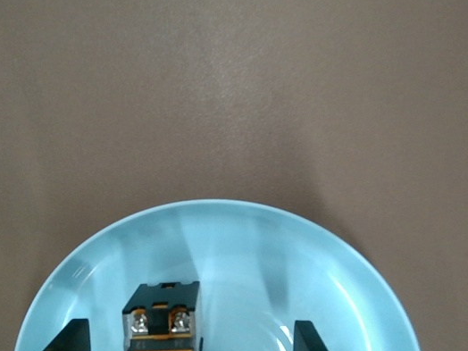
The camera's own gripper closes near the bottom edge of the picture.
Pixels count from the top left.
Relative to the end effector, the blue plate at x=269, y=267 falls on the right.
